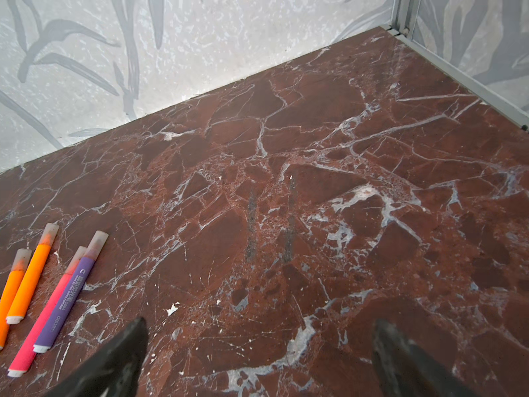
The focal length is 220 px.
- distance left right from fingers to the pale translucent pen cap at [98, 240] (inches)? Tell me briefly.
- 8.4 inches to the left to line up with the pale translucent pen cap at [98, 240].
- The slim orange marker pen at [19, 306]: left or right of the hand? Tell me briefly.
- It's left for the slim orange marker pen at [19, 306].
- In image terms, is the purple pen at [54, 324] left of the end effector?
- yes
- whats the distance gripper tips -> the pink pen at [25, 354]
(Unit: inches) Tell me briefly.
- My estimate: 12.0 inches.
- Given the gripper's current pointing direction, how far ahead of the fingertips is the purple pen at [54, 324] (inches)? Tell me briefly.
- About 4.2 inches.
- Give the along-axis distance from the fingertip plane to the slim orange marker pen at [19, 306]. (Unit: inches) Tell me briefly.
- 5.3 inches from the fingertips.
